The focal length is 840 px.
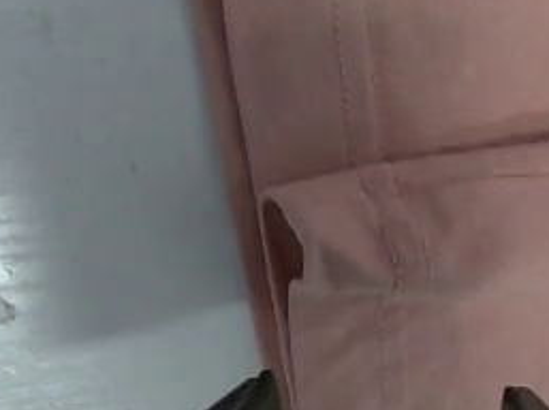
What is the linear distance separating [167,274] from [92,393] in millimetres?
30

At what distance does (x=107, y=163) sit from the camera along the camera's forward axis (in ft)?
0.517

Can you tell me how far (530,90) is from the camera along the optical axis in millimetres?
170

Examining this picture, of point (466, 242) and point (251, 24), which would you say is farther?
point (466, 242)

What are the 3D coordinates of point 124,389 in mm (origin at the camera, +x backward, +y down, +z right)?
(-175, 38, -30)

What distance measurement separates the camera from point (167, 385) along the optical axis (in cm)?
17.7

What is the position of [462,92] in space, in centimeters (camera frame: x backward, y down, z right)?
(-16.7, -2.2, 3.8)

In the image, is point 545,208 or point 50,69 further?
point 545,208

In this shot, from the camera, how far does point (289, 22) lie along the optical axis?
0.154 metres

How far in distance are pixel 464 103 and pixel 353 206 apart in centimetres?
3.0

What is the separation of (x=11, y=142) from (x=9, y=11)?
0.021 meters

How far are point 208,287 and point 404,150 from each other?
0.048m

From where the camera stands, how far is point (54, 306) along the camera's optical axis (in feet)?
0.542

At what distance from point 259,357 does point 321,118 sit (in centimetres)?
5.3

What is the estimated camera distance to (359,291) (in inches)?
6.95

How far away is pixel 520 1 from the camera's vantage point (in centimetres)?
16.2

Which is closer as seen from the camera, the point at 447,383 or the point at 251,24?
the point at 251,24

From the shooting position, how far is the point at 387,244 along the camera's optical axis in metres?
0.175

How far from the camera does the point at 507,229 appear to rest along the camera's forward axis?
0.180m

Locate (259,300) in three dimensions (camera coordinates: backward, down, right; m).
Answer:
(-0.174, 0.020, -0.003)
